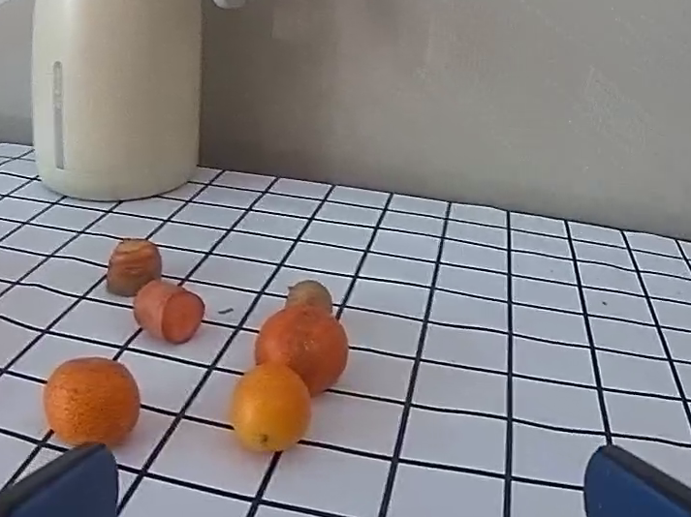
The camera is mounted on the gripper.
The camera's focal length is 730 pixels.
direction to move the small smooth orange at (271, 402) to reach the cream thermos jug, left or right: left
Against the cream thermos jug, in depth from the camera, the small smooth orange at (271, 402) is closer.
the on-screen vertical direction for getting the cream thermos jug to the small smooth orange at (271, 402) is down
